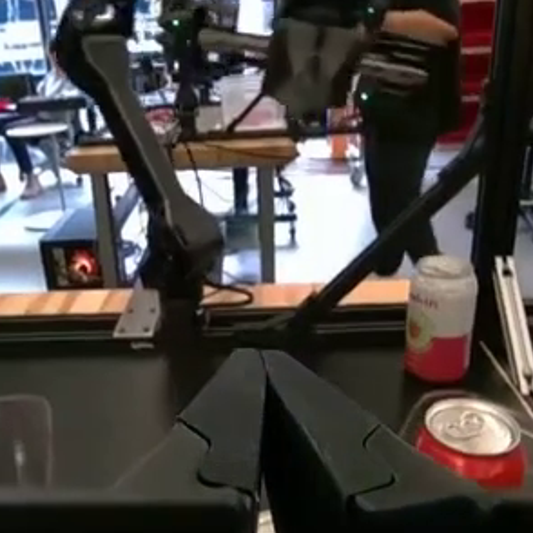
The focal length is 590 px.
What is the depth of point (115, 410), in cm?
62.4
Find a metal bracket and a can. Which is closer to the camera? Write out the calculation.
Metal bracket: pixel (510, 298), depth ≈ 65.6 cm
Can: pixel (468, 434), depth ≈ 35.8 cm
Comparison: 35.8 < 65.6
Closer: can
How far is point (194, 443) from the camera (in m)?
0.07
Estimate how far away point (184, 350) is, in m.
0.73
